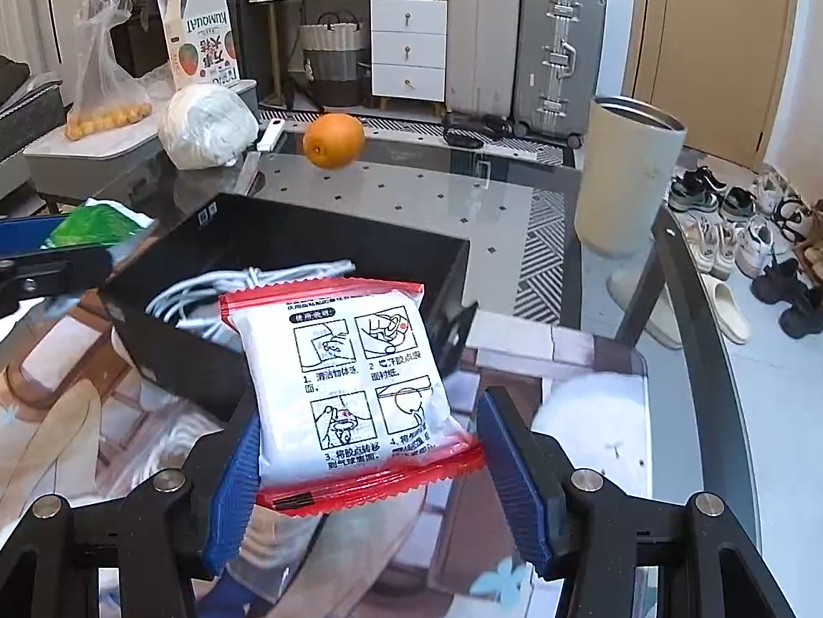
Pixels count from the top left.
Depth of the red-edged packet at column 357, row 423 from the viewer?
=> That's 10.3 centimetres.
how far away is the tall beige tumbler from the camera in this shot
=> Around 27.3 centimetres.
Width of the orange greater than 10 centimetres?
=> no
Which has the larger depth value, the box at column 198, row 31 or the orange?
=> The farther one is the box.
